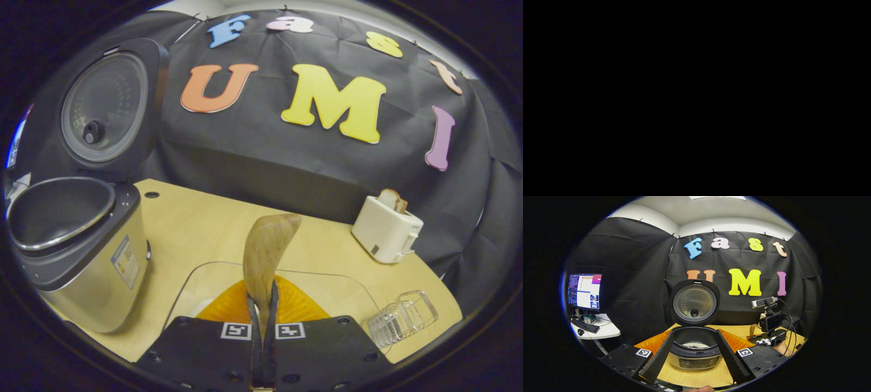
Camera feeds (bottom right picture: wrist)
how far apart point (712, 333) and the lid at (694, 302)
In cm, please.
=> 19 centimeters
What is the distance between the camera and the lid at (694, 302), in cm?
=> 41 centimeters
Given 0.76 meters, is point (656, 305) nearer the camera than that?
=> no
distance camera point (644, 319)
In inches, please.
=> 33 inches
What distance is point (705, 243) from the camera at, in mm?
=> 919 millimeters
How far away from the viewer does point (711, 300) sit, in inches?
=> 15 inches
